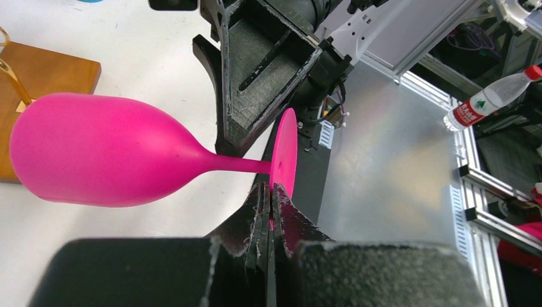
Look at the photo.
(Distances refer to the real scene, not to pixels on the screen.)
### I'm wondering how far the spot at pixel (483,72) is from the spot at pixel (370,125). Roughly is fine.
The spot at pixel (370,125) and the spot at pixel (483,72) are 2.20 m apart.

### Identify the one closer to the camera: the spot at pixel (243,279) or the spot at pixel (314,154).
For the spot at pixel (243,279) versus the spot at pixel (314,154), closer to the camera is the spot at pixel (243,279).

### which is deeper the spot at pixel (11,184) or the spot at pixel (111,22)
Out of the spot at pixel (11,184) and the spot at pixel (111,22), the one further from the camera is the spot at pixel (111,22).

### What's the depth to the spot at pixel (370,125)? Roughly is fine.
In camera coordinates, the spot at pixel (370,125) has a depth of 0.67 m.

### camera to the spot at pixel (483,72) distance pls
Roughly is fine.
The distance from the camera to the spot at pixel (483,72) is 2.21 m.

### how far apart the spot at pixel (243,279) and the spot at pixel (11,184)
Roughly is fine.
The 3D distance between the spot at pixel (243,279) and the spot at pixel (11,184) comes to 0.44 m.

